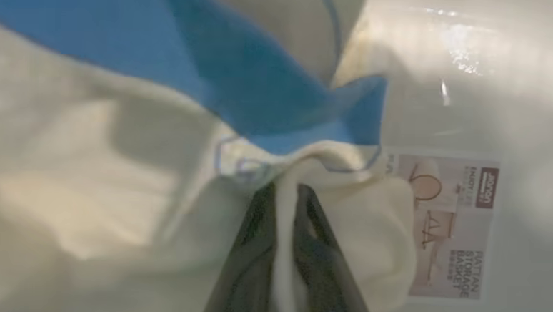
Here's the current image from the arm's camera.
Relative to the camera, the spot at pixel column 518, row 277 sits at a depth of 0.148 metres.
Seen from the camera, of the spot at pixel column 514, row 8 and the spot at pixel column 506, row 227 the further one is the spot at pixel column 506, row 227.
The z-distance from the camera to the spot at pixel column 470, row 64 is 0.128 metres.
